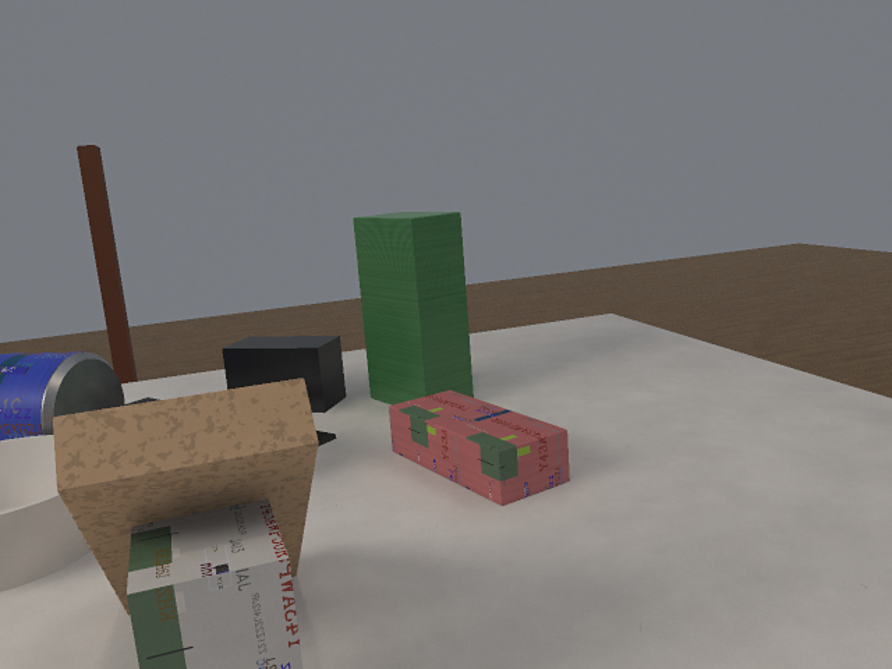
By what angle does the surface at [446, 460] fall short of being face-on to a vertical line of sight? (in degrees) 90
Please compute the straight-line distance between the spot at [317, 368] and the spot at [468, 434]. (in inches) 7
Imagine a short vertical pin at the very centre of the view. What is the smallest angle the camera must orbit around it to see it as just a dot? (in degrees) 78
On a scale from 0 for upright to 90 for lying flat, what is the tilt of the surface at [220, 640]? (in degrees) 0
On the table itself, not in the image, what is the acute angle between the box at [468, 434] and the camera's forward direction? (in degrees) 33
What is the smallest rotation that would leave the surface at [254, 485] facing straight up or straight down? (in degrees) 42
